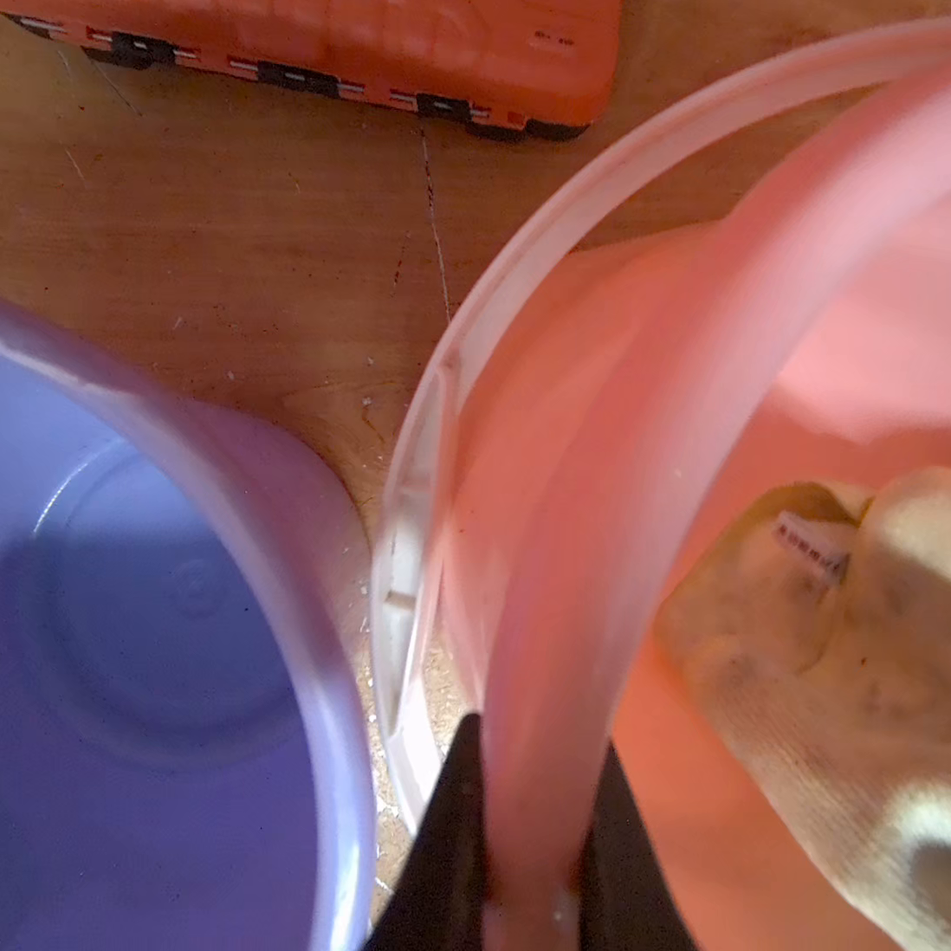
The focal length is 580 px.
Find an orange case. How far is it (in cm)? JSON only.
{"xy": [443, 14], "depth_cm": 23.2}
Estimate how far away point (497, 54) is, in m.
0.235
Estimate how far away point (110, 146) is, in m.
0.268
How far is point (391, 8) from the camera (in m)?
0.229
